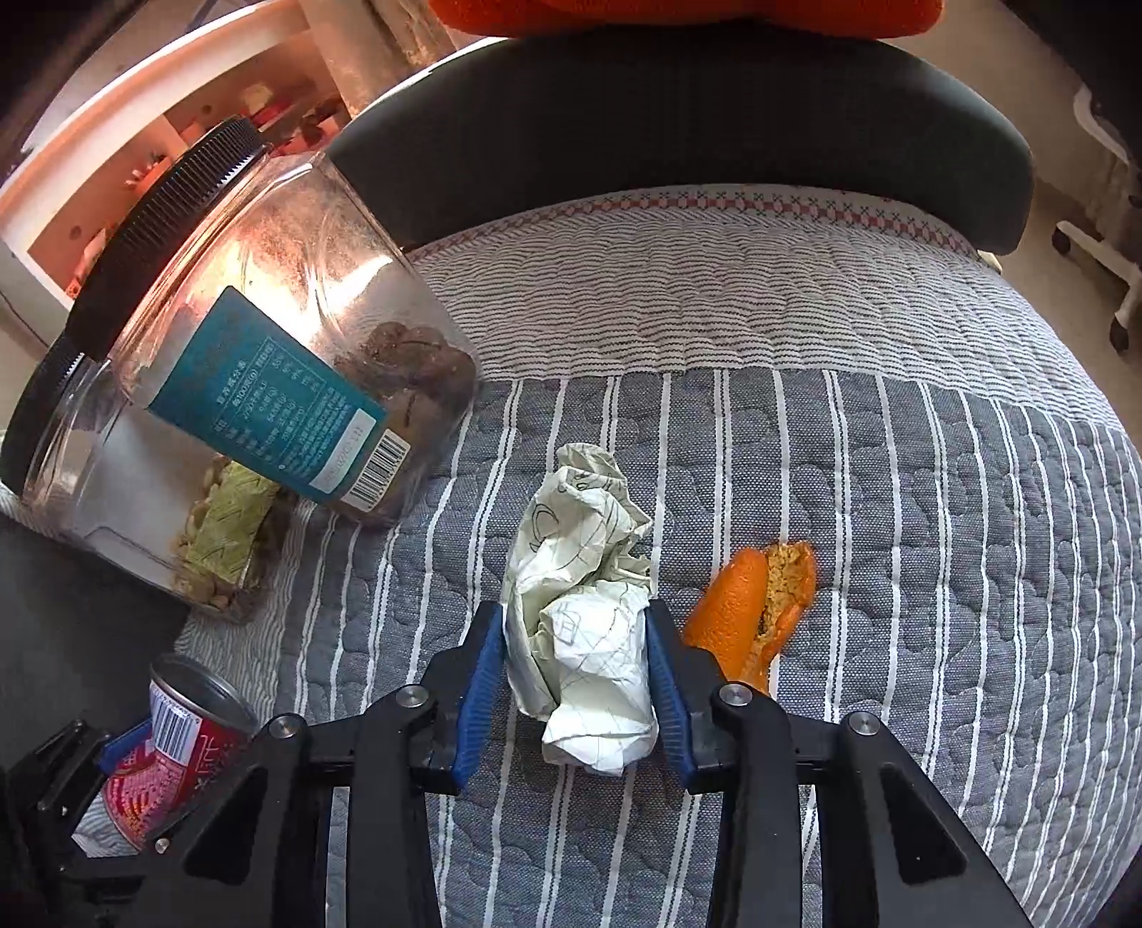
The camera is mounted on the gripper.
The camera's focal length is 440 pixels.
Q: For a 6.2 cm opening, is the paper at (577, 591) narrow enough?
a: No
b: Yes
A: b
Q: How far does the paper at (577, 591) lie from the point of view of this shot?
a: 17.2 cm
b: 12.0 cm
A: b
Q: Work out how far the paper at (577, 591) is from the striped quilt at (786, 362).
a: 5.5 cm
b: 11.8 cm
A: b
